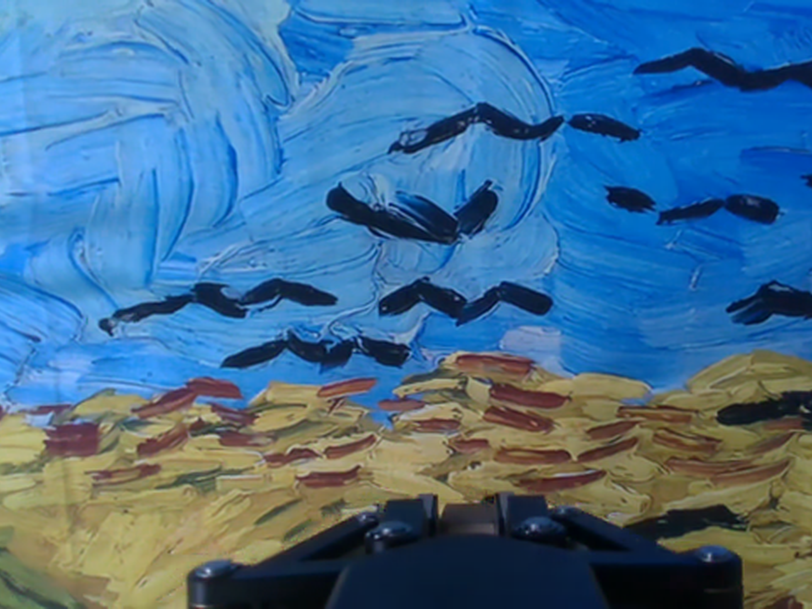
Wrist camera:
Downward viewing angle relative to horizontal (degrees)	80 degrees
